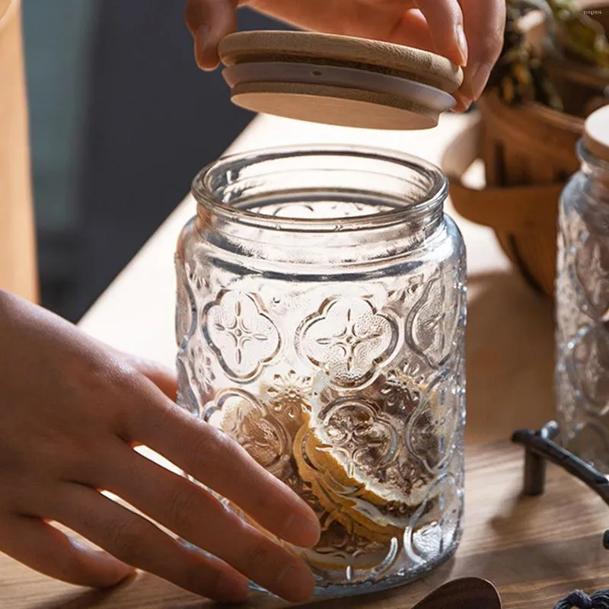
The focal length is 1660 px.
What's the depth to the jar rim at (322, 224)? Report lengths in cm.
about 54.8 centimeters
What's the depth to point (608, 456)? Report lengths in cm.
about 68.1 centimeters
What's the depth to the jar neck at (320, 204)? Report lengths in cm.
about 64.1 centimeters
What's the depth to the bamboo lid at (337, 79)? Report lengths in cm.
about 53.8 centimeters
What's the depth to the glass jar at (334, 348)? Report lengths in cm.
about 56.8 centimeters
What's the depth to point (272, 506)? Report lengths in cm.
about 56.6 centimeters
